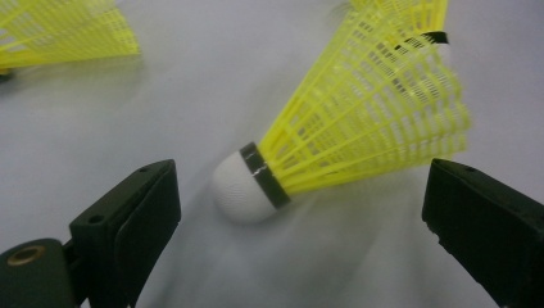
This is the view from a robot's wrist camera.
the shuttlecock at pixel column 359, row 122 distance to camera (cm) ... 8.7
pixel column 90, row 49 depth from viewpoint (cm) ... 12.3
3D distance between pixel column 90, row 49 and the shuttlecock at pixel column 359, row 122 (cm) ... 12.0
